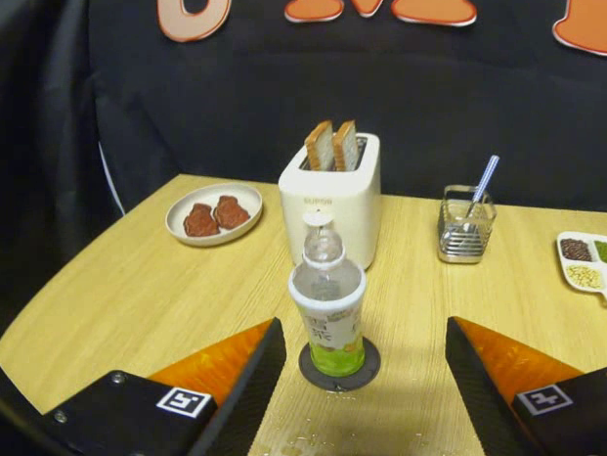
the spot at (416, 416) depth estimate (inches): 10.1
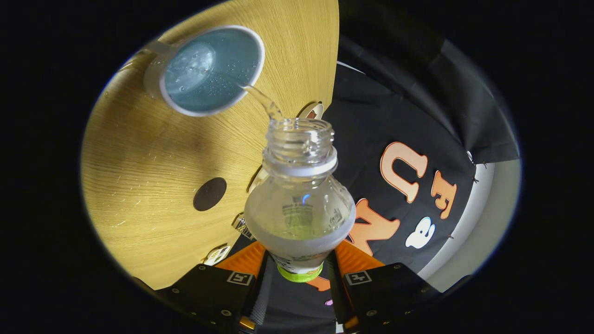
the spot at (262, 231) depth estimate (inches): 3.1
